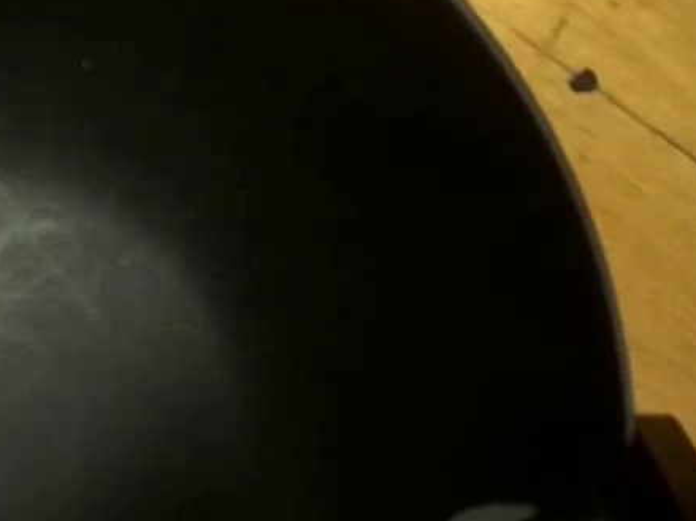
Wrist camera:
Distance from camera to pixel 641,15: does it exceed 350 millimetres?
No
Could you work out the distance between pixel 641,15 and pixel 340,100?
Around 100 millimetres
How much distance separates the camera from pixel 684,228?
Around 239 millimetres
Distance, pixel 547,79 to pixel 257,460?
Around 96 millimetres
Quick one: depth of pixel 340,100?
Around 165 millimetres
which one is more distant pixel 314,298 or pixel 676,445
Pixel 314,298
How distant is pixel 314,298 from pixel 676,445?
Around 61 millimetres
